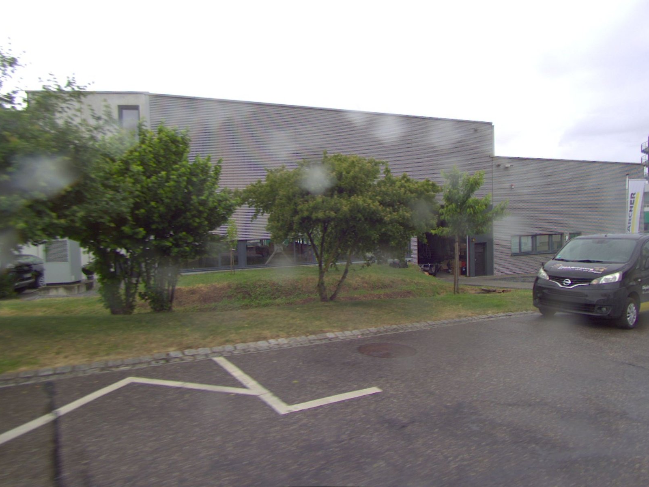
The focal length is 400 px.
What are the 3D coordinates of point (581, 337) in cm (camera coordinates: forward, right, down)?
(637, 411, 145)

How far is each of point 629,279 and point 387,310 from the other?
4769 millimetres

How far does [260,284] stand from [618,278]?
11.0 metres

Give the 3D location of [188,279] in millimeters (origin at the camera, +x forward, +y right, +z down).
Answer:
(14926, -5084, 1299)

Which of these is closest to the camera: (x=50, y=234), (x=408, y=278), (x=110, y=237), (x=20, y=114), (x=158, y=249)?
(x=20, y=114)

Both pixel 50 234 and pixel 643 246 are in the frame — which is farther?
pixel 643 246

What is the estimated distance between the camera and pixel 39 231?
492cm

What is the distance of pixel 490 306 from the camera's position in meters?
9.20

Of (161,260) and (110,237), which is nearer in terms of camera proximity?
(110,237)

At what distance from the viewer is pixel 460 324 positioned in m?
7.29

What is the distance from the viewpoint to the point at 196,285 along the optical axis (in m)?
14.5

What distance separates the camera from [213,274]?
1575cm

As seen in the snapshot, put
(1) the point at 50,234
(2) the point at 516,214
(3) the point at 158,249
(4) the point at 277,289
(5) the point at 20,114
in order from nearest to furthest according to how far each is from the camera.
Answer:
1. (5) the point at 20,114
2. (1) the point at 50,234
3. (3) the point at 158,249
4. (4) the point at 277,289
5. (2) the point at 516,214

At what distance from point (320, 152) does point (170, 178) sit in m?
3.62

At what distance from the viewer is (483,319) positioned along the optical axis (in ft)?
25.1

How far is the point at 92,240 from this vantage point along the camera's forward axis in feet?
26.3

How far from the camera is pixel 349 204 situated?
7.62 m

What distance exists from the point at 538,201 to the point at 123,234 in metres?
27.8

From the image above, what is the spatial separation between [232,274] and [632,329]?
12.4m

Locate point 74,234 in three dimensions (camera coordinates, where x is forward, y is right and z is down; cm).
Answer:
(712, -446, -16)

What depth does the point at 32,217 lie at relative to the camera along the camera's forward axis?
487 centimetres

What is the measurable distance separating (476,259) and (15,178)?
2538cm

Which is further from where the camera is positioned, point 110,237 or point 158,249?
point 158,249
